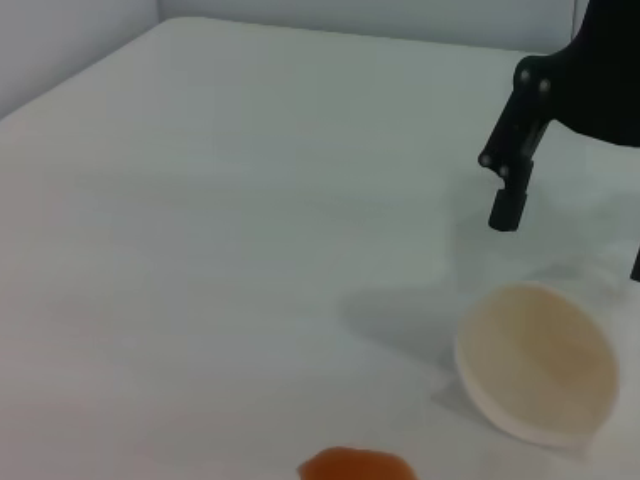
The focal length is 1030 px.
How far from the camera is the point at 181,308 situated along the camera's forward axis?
1.723ft

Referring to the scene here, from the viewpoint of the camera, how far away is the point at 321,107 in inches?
30.47

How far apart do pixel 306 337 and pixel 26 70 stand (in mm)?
384

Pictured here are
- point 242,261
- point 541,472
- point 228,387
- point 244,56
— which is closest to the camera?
point 541,472

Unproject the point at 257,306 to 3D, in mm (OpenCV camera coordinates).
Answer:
(-32, 34, 527)

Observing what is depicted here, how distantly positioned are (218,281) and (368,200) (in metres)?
0.13

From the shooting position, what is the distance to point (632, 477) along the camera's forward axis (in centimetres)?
41.7

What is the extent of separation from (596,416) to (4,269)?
31.3 centimetres

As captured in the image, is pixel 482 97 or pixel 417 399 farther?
pixel 482 97

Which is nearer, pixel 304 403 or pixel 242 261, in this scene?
pixel 304 403

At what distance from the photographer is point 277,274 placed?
0.56 metres

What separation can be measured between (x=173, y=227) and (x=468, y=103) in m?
0.29

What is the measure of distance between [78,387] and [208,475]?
8.5 centimetres

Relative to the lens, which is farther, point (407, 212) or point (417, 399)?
point (407, 212)

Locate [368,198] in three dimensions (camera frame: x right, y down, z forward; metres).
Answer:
(0.030, -0.026, 0.638)

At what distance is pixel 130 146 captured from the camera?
2.305 ft

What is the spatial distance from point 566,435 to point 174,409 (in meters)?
0.17

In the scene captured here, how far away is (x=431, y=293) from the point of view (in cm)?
53.7

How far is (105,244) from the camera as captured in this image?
1.912 feet

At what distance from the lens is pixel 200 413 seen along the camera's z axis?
45.1 cm

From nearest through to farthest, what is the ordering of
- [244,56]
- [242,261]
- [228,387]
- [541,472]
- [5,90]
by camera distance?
[541,472] < [228,387] < [242,261] < [5,90] < [244,56]

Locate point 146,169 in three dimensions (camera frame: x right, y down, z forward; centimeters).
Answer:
(-11.1, -4.5, 67.0)

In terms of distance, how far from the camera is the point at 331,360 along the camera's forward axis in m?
0.49
